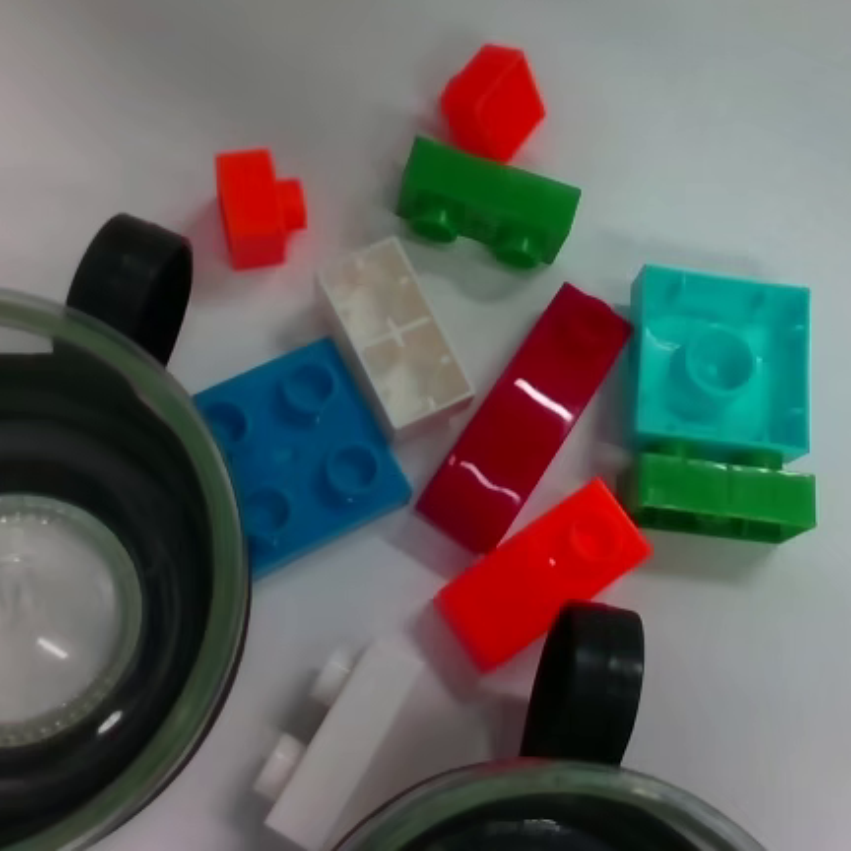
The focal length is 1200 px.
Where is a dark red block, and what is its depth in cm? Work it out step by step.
Position in the image: (521, 426)
Endpoints: (449, 535), (603, 304)
Apparent span = √((603 − 449)² + (535 − 304)²) = 278 px
True span ≈ 4.9 cm
Depth = focal length × true span / apparent span = 1200 × 4.9 / 278 = 21.2 cm
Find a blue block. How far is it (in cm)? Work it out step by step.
Position in the image: (314, 471)
Endpoints: (252, 370), (334, 536)
Apparent span = √((334 − 252)² + (536 − 370)²) = 185 px
True span ≈ 3.1 cm
Depth = focal length × true span / apparent span = 1200 × 3.1 / 185 = 20.1 cm
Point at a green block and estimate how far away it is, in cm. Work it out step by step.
Position in the image: (499, 205)
Endpoints: (403, 180), (566, 234)
Apparent span = √((566 − 403)² + (234 − 180)²) = 172 px
True span ≈ 3.0 cm
Depth = focal length × true span / apparent span = 1200 × 3.0 / 172 = 20.9 cm
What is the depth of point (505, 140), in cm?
22.2
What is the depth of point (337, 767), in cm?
18.0
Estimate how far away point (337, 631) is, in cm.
20.0
